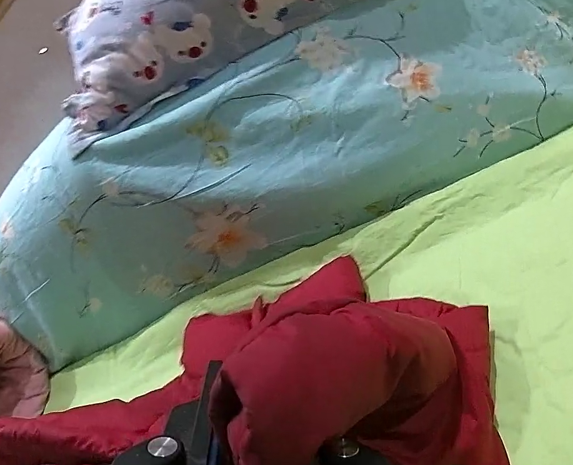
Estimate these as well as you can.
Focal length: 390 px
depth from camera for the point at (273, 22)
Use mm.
448 mm.
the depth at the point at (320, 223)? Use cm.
52.3 cm.
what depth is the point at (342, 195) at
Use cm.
49.7 cm.
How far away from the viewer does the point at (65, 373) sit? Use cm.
71.6 cm.
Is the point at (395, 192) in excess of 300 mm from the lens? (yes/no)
Yes.
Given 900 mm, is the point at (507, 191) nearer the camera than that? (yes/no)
Yes.
